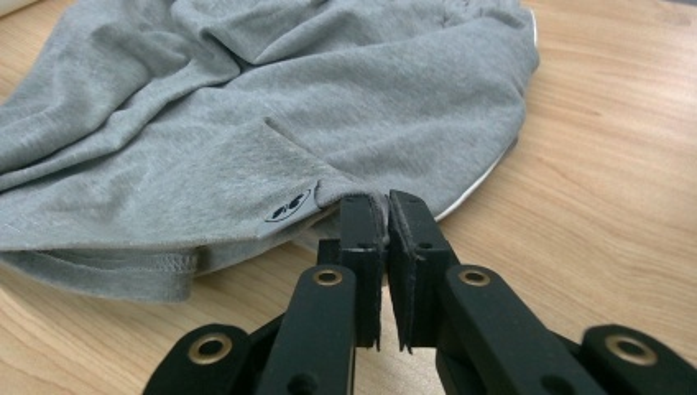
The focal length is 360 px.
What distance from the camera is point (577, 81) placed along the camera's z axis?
9.62 inches

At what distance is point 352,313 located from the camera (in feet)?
0.200

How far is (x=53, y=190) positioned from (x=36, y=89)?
0.081m

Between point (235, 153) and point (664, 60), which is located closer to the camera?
point (235, 153)

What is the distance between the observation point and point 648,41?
10.61 inches

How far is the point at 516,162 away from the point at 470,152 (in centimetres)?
4.0

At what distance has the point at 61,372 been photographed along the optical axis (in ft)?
0.475

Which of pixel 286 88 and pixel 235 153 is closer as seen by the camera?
pixel 235 153

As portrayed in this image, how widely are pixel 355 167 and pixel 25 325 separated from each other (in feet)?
0.541

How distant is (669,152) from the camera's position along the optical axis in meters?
0.204

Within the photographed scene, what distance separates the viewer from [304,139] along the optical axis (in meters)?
0.197

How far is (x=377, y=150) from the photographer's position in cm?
18.1

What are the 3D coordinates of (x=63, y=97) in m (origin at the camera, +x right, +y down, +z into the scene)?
(-0.166, -0.058, 0.207)

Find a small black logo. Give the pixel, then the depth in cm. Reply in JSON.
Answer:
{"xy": [290, 204], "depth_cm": 13.7}

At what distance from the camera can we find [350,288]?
0.067 m

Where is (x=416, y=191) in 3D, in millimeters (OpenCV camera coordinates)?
(34, -3, 174)

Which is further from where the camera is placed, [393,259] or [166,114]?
[166,114]
